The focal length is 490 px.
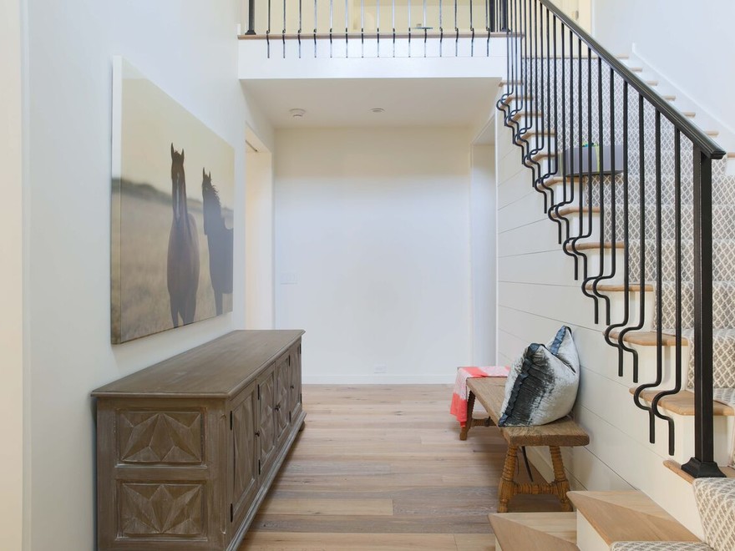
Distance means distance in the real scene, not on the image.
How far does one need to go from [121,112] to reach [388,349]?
352 cm

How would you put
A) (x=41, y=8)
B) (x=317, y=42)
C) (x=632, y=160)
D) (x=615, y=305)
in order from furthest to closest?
(x=317, y=42), (x=632, y=160), (x=615, y=305), (x=41, y=8)

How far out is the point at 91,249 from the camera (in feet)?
5.85

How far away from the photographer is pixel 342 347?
196 inches

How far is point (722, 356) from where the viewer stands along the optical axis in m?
1.63

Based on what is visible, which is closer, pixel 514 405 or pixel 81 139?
pixel 81 139

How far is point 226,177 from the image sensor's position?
3203 mm

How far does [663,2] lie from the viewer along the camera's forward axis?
3.49m

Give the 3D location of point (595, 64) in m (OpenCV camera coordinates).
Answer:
(1.70, -1.57, 3.65)

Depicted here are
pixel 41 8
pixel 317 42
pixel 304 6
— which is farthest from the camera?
pixel 304 6

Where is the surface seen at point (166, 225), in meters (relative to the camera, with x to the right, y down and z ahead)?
(-0.93, -0.23, 2.29)

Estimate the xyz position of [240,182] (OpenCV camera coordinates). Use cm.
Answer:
(-94, -69, 368)

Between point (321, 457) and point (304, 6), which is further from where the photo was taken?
point (304, 6)

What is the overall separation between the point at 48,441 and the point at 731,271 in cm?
267

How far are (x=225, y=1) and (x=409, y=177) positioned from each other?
226cm

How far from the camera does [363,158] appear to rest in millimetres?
4954

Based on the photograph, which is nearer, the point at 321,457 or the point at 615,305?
the point at 615,305

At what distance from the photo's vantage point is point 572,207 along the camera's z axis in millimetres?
2218

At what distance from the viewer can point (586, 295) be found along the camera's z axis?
6.71 ft

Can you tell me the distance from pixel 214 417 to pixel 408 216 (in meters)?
3.48

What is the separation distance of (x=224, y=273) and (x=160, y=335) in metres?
0.88

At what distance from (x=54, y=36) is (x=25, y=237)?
26.5 inches

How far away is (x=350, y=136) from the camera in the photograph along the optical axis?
16.3 feet
